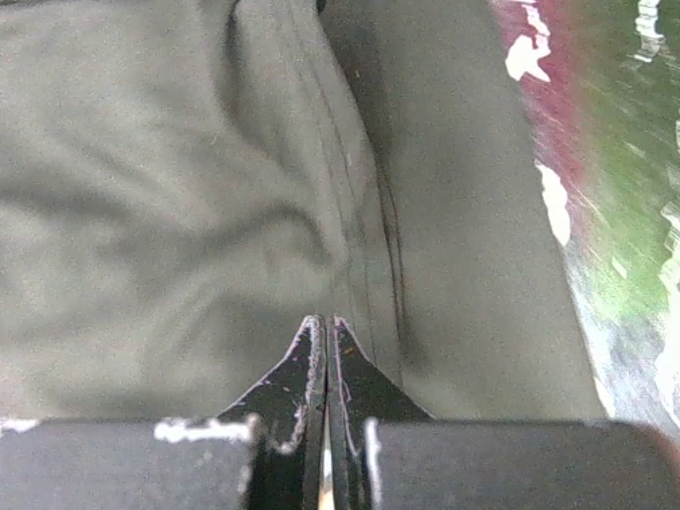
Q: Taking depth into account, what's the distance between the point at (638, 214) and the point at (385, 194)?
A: approx. 0.087 meters
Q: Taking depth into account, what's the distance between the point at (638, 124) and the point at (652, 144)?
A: approx. 0.008 meters
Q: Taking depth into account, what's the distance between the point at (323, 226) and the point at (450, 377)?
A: approx. 0.076 meters
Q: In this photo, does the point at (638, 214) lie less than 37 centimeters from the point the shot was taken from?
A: yes
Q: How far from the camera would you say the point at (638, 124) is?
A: approx. 0.176 meters
